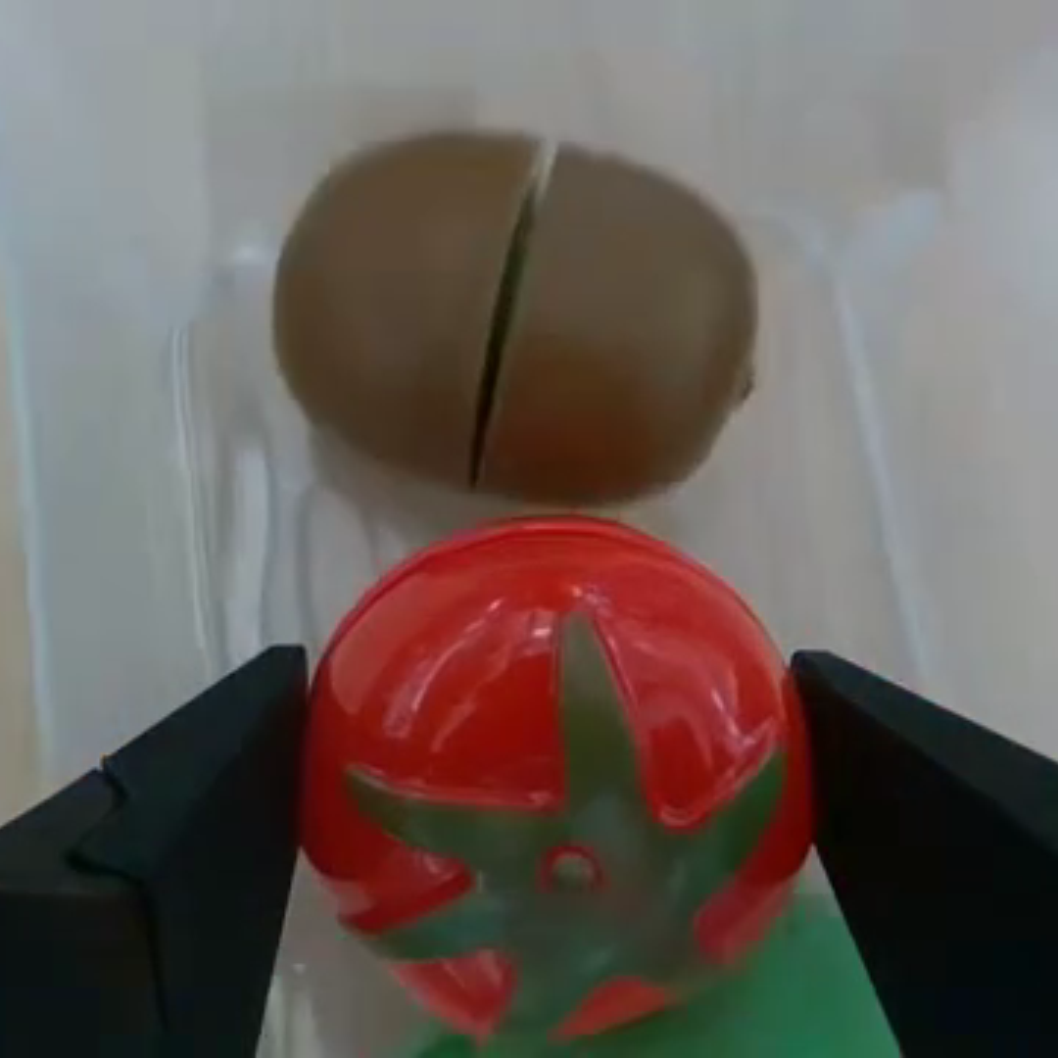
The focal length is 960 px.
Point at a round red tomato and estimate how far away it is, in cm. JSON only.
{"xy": [556, 821], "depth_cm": 8.5}
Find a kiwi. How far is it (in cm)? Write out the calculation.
Position in the image: (518, 295)
Opposite edges: (281, 266), (750, 366)
Size in the image = √((750 - 281)² + (366 - 266)²) = 480 px
Real size ≈ 6.3 cm
Depth = focal length · real size / size in the image = 960 · 6.3 / 480 = 12.6 cm
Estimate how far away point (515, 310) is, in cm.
11.6
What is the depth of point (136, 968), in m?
0.060
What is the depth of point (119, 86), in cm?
16.8
